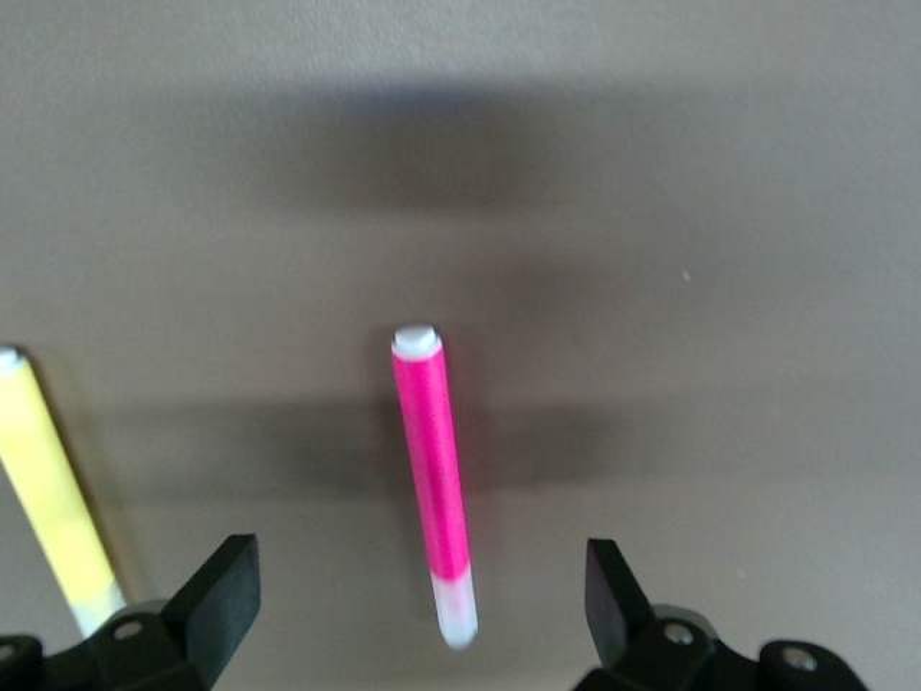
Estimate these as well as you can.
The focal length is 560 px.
how about the magenta pen near x=433, y=477, up or down from the gripper's centerline in the gripper cam?
Up
Where does the yellow pen near x=51, y=498 sit laterally compared with the fingertips? No need to be exact.
128 mm left
how much further forward from the fingertips to the magenta pen near x=433, y=477
No need to be exact.
26 mm
how far do I still have to push forward to be even with the yellow pen near x=51, y=498
No need to be exact.
24 mm
Looking through the gripper camera, what's the vertical distance between the gripper's aim line and the yellow pen near x=51, y=498? No need to be exact.
6 mm up
